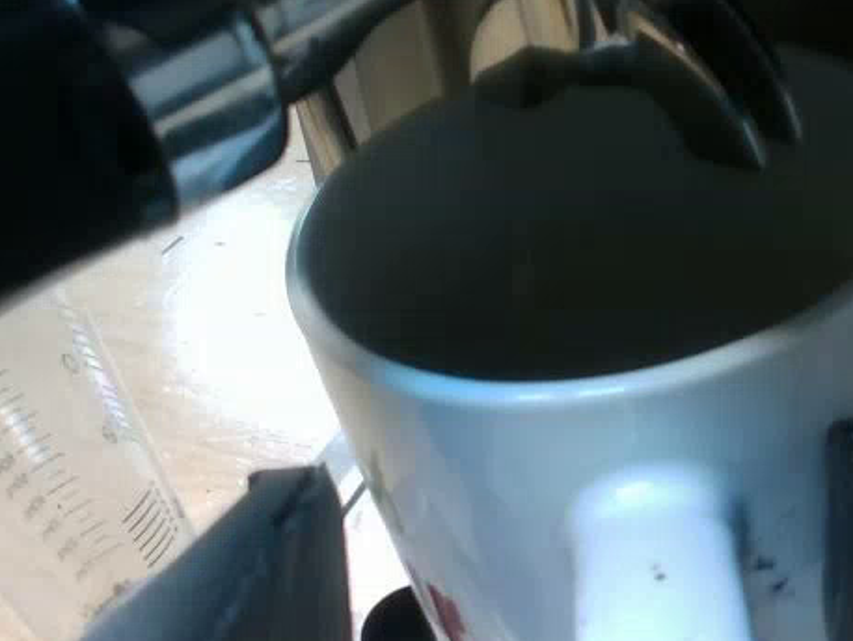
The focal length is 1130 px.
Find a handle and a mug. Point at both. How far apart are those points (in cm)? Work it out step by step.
Handle: at (662, 602), depth: about 10.3 cm
Mug: at (621, 496), depth: about 11.5 cm
Difference in the image plane: about 0.8 cm
Depth difference = 11.5 - 10.3 = 1.2 cm
Distance = sqrt(difference in the image plane^2 + depth difference^2) = sqrt(0.8^2 + 1.2^2) = 1.4 cm
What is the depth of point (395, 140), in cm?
15.5
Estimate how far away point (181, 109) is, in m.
0.091
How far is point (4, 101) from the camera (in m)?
0.084
